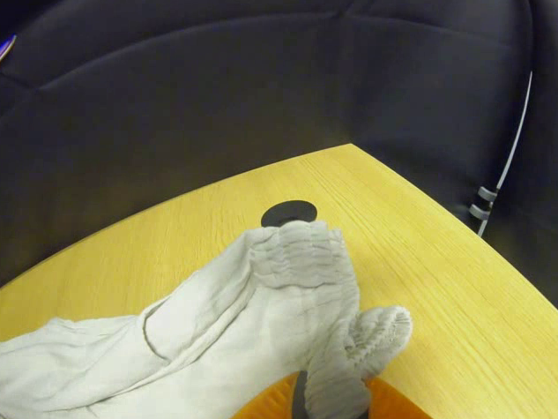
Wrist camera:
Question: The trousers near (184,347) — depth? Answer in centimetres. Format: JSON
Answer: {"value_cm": 15.5}

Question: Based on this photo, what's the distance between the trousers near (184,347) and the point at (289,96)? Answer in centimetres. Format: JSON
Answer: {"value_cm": 28.9}

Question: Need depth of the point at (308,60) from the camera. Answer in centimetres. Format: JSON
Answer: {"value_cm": 26.7}

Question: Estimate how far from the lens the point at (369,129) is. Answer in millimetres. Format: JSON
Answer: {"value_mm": 348}

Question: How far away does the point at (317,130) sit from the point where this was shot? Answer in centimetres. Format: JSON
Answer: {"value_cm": 34.0}

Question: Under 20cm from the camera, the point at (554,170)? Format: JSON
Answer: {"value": false}

